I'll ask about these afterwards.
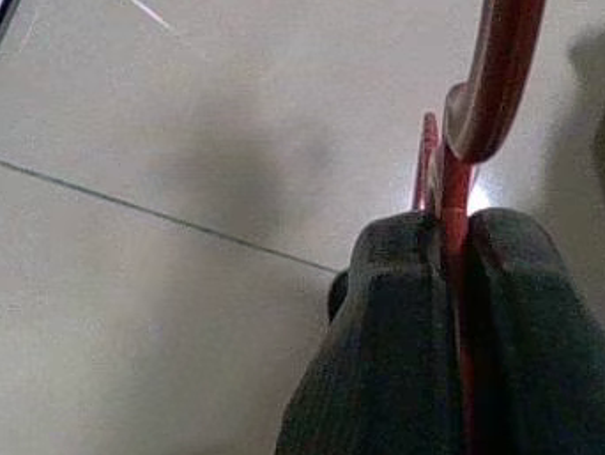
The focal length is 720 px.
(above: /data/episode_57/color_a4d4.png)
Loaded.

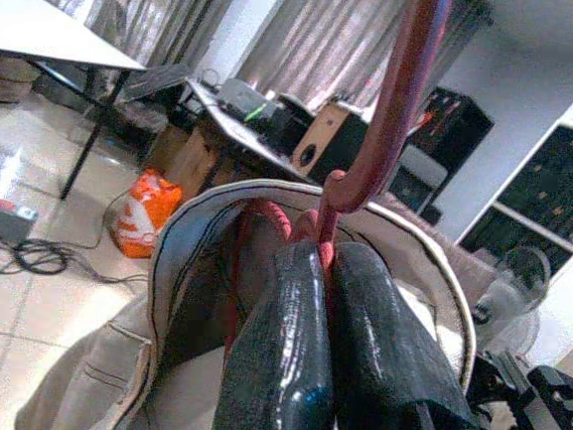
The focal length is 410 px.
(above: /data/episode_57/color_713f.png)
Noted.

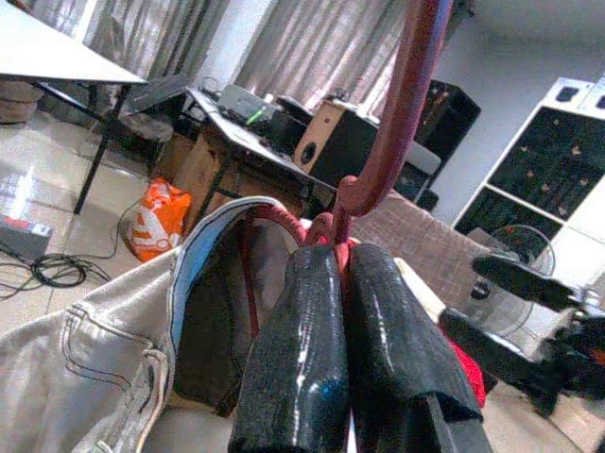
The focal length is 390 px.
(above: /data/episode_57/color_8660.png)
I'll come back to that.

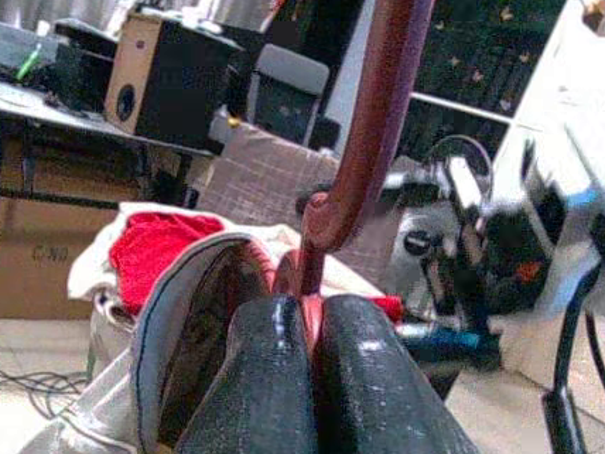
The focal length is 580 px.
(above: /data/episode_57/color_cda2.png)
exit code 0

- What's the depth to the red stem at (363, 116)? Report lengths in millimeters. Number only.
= 77
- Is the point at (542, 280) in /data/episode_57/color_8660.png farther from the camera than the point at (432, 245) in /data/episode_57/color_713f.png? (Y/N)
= Y
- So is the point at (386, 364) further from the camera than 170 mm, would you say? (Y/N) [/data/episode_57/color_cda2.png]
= N
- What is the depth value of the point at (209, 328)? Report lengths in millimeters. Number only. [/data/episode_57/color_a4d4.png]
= 671
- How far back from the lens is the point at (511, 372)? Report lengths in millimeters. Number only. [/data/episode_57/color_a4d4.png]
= 65
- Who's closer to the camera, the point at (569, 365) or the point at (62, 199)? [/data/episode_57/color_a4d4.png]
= point at (569, 365)
